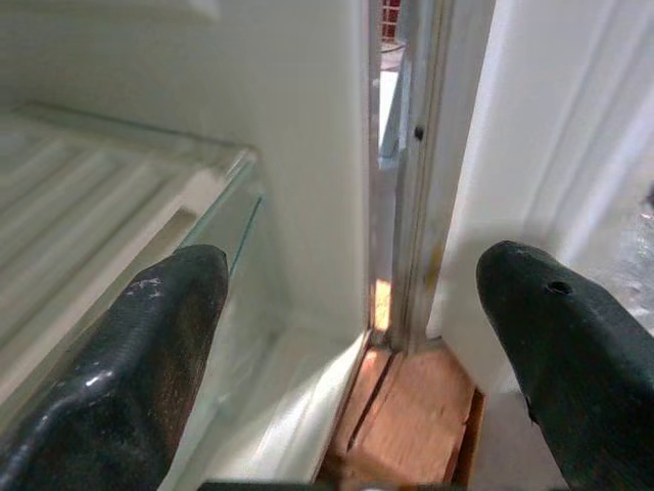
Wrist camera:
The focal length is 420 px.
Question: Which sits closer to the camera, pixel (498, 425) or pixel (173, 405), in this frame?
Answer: Pixel (173, 405)

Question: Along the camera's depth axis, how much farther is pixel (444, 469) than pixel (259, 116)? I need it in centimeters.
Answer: 16.4 centimeters

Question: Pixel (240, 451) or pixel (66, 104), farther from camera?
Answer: Pixel (240, 451)

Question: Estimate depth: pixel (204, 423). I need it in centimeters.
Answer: 36.4 centimeters

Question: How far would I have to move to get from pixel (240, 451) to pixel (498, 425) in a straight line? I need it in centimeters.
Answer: 43.4 centimeters

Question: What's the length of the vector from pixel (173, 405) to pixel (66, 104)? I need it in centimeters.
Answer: 35.3 centimeters

